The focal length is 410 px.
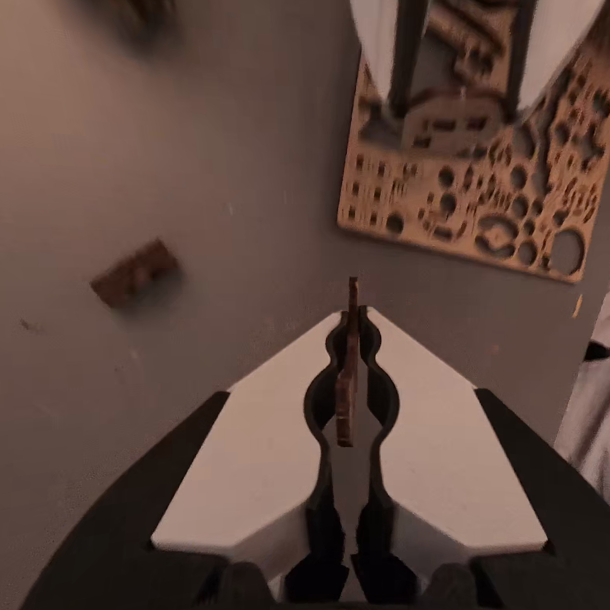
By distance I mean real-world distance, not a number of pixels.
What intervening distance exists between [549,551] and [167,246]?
17.5 centimetres

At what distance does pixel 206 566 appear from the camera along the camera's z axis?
0.06 metres

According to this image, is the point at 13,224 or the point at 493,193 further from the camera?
the point at 493,193

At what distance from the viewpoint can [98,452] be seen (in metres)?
0.18

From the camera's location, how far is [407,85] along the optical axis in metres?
0.08

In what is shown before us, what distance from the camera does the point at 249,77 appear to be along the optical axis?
196mm

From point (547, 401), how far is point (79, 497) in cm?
27.9

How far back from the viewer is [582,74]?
0.809 ft

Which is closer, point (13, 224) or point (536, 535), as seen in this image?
point (536, 535)

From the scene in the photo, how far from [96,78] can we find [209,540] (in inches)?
7.05

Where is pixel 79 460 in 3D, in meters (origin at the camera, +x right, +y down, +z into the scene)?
(-0.094, 0.068, 0.183)

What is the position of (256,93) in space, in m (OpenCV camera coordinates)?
(-0.018, -0.090, 0.197)

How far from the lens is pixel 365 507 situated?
22.5 centimetres

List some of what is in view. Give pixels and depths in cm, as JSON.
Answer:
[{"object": "punched-out plywood sheet", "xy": [478, 189], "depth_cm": 23.2}, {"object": "thin dark wooden strip", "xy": [349, 369], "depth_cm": 12.2}, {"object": "grey table", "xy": [53, 178], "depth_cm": 17.8}, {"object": "pale slotted wooden plate", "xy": [449, 122], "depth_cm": 8.1}]

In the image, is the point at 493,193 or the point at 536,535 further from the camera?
the point at 493,193

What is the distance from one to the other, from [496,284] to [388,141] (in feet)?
0.35

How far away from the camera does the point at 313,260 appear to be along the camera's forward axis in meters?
0.21

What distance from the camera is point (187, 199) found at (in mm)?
191
